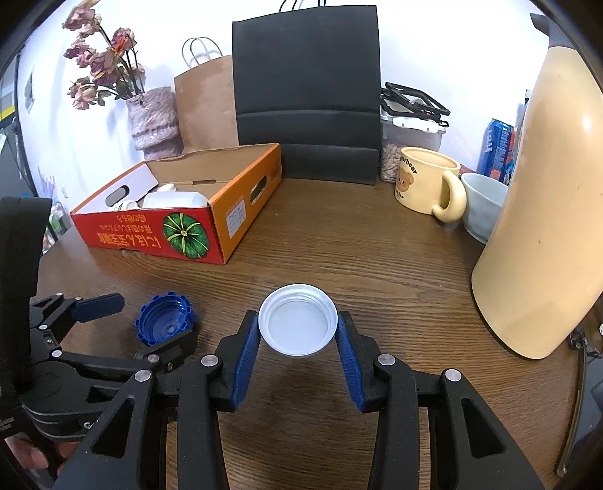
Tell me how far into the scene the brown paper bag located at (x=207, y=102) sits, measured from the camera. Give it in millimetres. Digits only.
388
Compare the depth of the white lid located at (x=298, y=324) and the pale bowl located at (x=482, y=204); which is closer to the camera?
white lid
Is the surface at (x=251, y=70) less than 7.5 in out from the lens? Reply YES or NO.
NO
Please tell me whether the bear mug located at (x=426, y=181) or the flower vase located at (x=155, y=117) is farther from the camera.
flower vase
